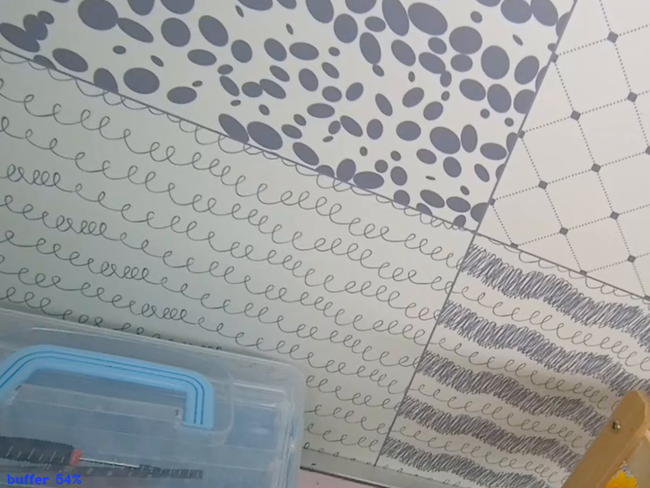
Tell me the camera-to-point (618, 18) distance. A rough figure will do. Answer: 13 inches
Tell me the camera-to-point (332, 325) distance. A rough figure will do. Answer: 19 inches
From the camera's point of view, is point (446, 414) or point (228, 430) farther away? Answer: point (446, 414)
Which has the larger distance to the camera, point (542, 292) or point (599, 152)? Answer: point (542, 292)
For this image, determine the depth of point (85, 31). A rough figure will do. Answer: 17 inches
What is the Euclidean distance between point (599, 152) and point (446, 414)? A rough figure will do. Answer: 11 inches
